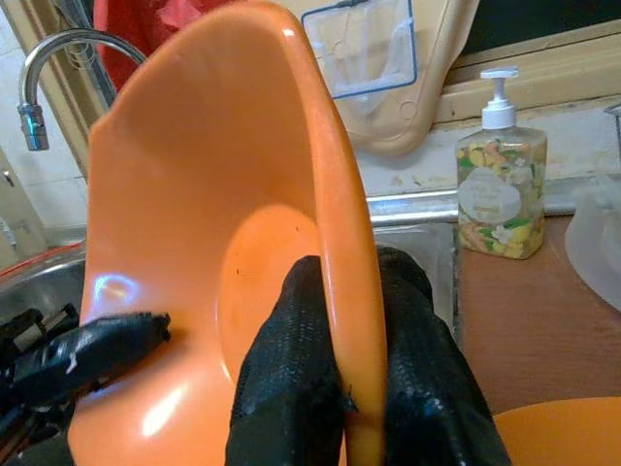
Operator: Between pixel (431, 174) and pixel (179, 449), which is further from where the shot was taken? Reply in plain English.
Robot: Farther: pixel (431, 174)
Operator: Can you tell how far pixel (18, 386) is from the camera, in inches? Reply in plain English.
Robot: 7.2in.
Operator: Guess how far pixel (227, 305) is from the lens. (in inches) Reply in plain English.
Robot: Its depth is about 7.9in.
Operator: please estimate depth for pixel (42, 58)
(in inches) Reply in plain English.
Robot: 17.6in, roughly.
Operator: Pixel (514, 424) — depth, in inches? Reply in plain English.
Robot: 7.9in or so.
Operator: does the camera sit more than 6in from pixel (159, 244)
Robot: yes
